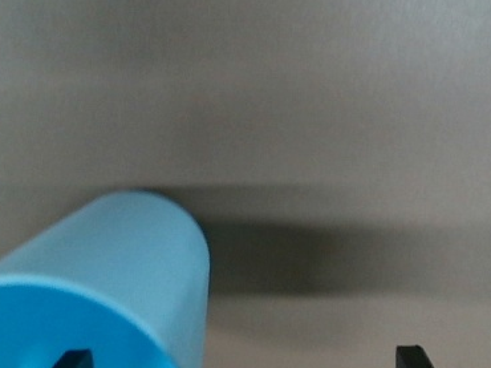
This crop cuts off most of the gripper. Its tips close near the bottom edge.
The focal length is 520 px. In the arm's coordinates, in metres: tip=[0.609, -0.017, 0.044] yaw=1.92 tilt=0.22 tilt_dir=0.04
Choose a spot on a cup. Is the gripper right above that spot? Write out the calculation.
Cup: at (110, 283)
Going straight down, the gripper lands at: (262, 266)
Offset right in the picture: about -0.034 m
Offset up in the picture: about 0.035 m, ignoring height (the point only appears below the landing spot because of the viewpoint)
Picture right, in the arm's axes = (cos(yaw), sin(yaw)) = (cos(1.92), sin(1.92)) = (-0.342, 0.940)
Picture up, in the arm's axes = (-sin(yaw), cos(yaw)) = (-0.940, -0.342)
Move = offset right * picture right + offset up * picture up = -0.034 * (-0.342, 0.940) + 0.035 * (-0.940, -0.342) = (-0.021, -0.044) m
New position = tip + move = (0.609, -0.017) + (-0.021, -0.044) = (0.588, -0.061) m
Length of the move = sqrt((-0.021)^2 + (-0.044)^2) = 0.049 m
Lined up (within 0.02 m)? 0.049 >= 0.02, so no
